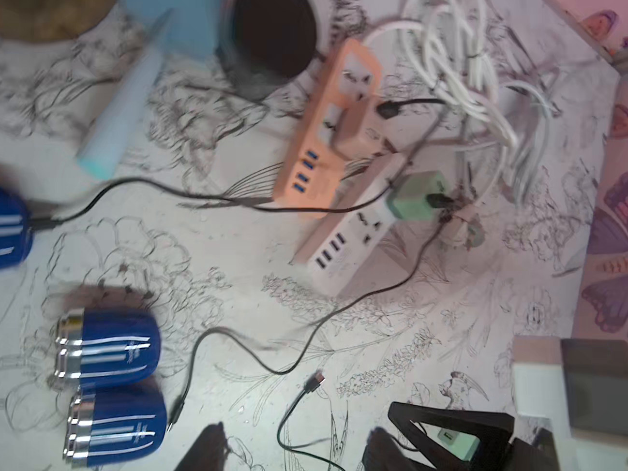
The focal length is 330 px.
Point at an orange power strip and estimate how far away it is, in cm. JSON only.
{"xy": [314, 165], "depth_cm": 30.1}
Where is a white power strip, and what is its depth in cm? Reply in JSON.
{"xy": [347, 235], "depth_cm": 32.4}
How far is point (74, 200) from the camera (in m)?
0.248
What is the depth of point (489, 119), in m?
0.409
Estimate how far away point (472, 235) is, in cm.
42.0
